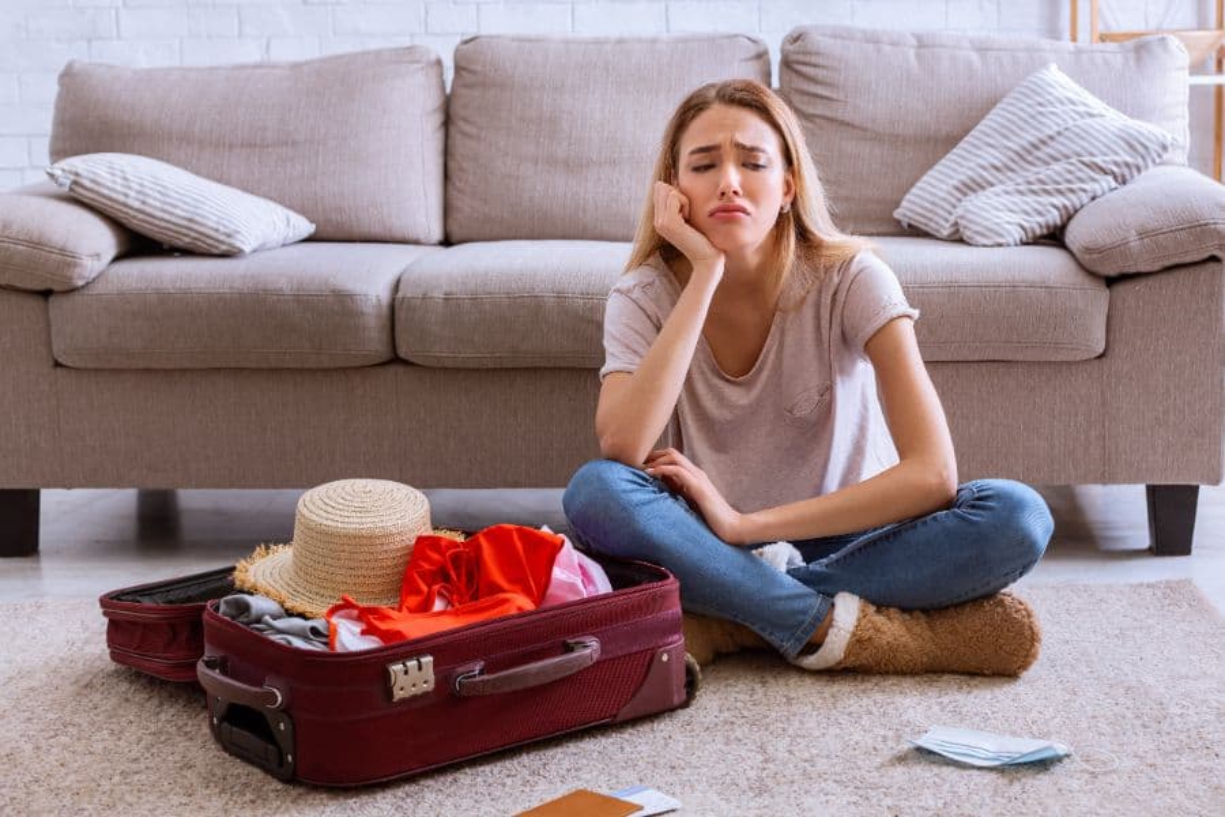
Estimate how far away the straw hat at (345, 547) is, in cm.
177.0
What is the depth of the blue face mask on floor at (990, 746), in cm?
159.2
